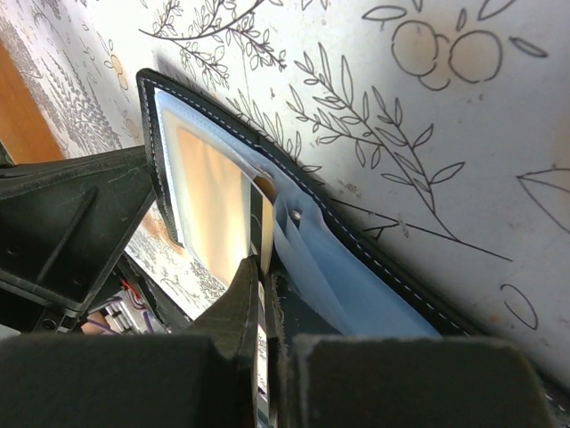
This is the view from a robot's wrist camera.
- What's the camera depth reading for the spot at pixel x=202, y=322?
[a] 5.9 cm
[b] 11.9 cm
[c] 8.4 cm
- [c] 8.4 cm
- How far apart, point to point, are the spot at pixel x=34, y=63 and the thin card @ x=256, y=218?
[a] 42.0 cm
[b] 61.0 cm
[c] 28.9 cm
- [c] 28.9 cm
- Compare the depth of the thin card @ x=256, y=218 and the spot at pixel x=144, y=341; which is closer to the camera?
[a] the spot at pixel x=144, y=341
[b] the thin card @ x=256, y=218
- [a] the spot at pixel x=144, y=341
